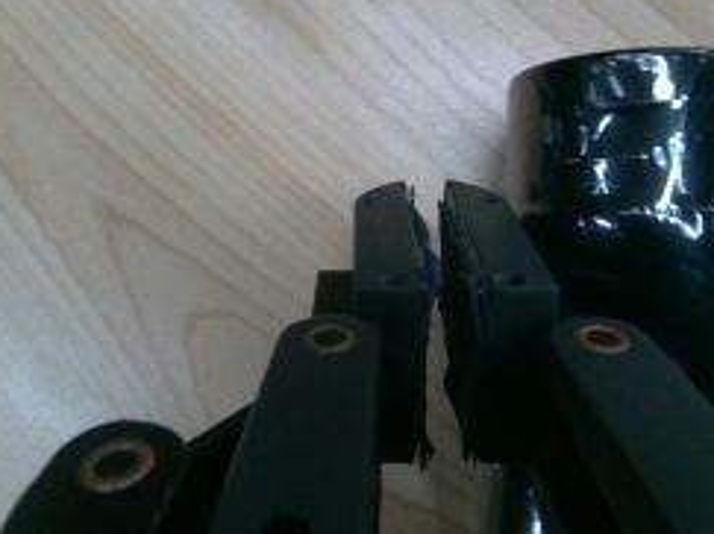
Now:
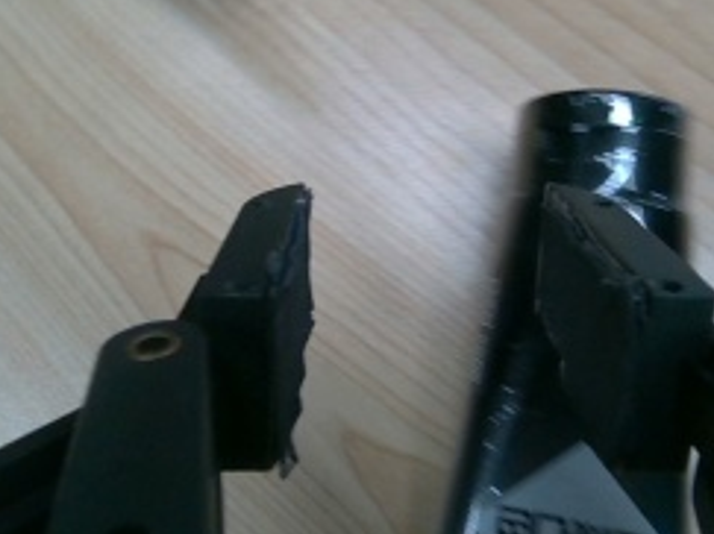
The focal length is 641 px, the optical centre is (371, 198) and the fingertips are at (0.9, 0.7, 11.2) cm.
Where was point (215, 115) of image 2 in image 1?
[191, 53]
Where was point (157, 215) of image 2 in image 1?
[114, 180]
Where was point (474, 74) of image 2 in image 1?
[530, 10]
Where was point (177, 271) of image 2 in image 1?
[137, 252]
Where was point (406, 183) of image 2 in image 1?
[434, 153]
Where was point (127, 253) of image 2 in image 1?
[76, 227]
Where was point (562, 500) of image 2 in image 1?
out of view
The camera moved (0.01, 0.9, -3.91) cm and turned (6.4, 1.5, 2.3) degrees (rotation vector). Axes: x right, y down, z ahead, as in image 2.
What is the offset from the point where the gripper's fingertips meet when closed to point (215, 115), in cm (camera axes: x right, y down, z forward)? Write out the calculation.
Match in image 1: (191, 53)
Lens distortion: small
Corrected for the turn = (191, 53) rotated by (-6.4, -1.5, -2.3) degrees = (172, 133)
Shift in x = 172 − 215 = -43 px
Pixels from centre = 172 − 371 = -199 px
Depth = (focal length × move right − pixels from centre × move ahead) / shift = (641 × 0.01 − (-199) × (-3.91)) / (-43) = (6.41 − 778.09) / (-43) = -771.68 / (-43) = 17.9 cm
Right of the camera = (x − centre x) × depth / focal length = (215 − 371) × 17.9 / 641 = -4.4 cm
Down from the camera = (y − centre y) × depth / focal length = (115 − 198) × 17.9 / 641 = -2.3 cm
Offset = (right, down, depth) − fingertips = (-4.4, -2.3, 17.9) − (0.9, 0.7, 11.2) = (-5.3, -3.0, 6.7) cm
Would the fingertips close on that exact spot? no
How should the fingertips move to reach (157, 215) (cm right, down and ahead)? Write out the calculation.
Match in image 1: (114, 180)
Lens distortion: small
Corrected for the turn = (114, 180) rotated by (-6.4, -1.5, -2.3) degrees = (94, 263)
Shift in x = 94 − 157 = -63 px
Pixels from centre = 94 − 371 = -277 px
Depth = (focal length × move right − pixels from centre × move ahead) / shift = (641 × 0.01 − (-277) × (-3.91)) / (-63) = (6.41 − 1083.07) / (-63) = -1076.66 / (-63) = 17.1 cm
Right of the camera = (x − centre x) × depth / focal length = (157 − 371) × 17.1 / 641 = -5.7 cm
Down from the camera = (y − centre y) × depth / focal length = (215 − 198) × 17.1 / 641 = 0.5 cm
Offset = (right, down, depth) − fingertips = (-5.7, 0.5, 17.1) − (0.9, 0.7, 11.2) = (-6.6, -0.2, 5.9) cm
Would the fingertips close on that exact spot? no
